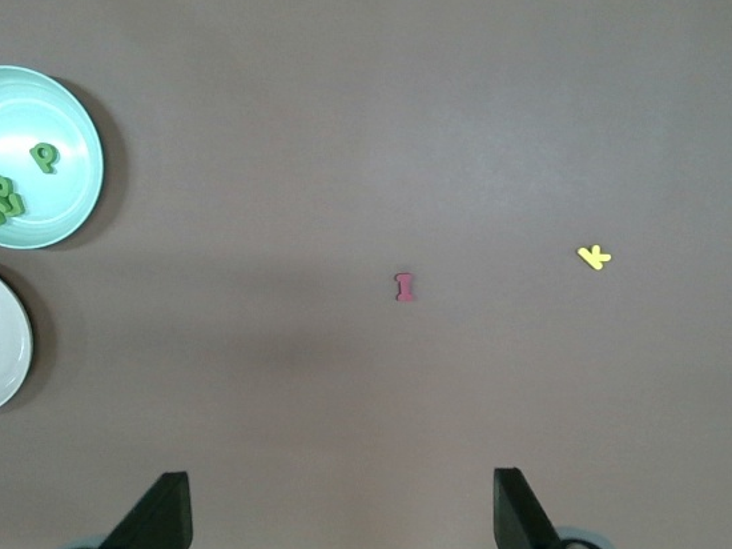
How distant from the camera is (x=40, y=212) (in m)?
0.609

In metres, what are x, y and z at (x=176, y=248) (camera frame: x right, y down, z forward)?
(-0.223, -0.030, 0.613)

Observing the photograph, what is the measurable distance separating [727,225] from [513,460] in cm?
37.1

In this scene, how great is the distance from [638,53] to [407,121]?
10.27 inches

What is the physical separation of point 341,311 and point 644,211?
0.367 m

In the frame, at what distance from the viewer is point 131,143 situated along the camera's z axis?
1.965 ft

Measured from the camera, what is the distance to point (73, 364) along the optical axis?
638 mm

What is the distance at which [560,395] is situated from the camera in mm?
612

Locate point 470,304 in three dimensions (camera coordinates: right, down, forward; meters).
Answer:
(0.123, 0.036, 0.603)

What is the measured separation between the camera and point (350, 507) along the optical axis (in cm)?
64.5

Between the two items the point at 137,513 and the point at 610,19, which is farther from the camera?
the point at 610,19

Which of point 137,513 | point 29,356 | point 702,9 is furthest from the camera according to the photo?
point 29,356

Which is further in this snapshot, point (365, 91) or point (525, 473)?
point (525, 473)

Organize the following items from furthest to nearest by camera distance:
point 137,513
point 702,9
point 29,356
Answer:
point 29,356, point 702,9, point 137,513

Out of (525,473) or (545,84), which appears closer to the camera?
(545,84)

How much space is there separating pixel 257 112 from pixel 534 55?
0.313 metres

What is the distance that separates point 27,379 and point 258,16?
51.9 cm

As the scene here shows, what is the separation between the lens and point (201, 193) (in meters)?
0.602

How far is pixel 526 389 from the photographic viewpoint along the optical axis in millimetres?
613

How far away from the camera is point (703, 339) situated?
0.594 meters

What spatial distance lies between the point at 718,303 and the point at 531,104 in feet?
1.045

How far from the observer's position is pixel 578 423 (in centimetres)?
61.5

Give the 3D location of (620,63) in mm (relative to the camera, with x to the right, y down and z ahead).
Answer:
(279, -231, 559)
